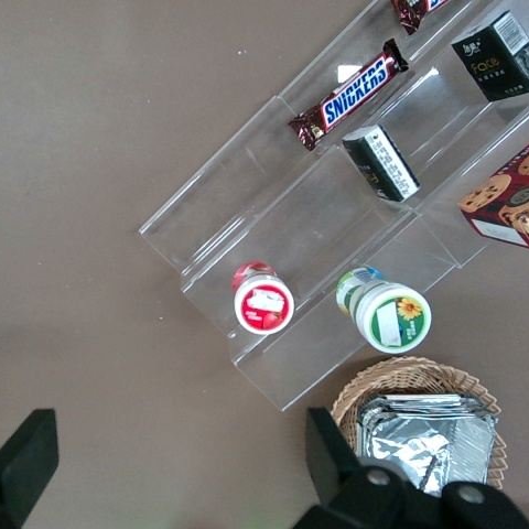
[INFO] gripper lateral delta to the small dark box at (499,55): 27.0 centimetres to the right
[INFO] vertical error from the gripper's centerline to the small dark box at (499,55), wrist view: 21.2 centimetres up
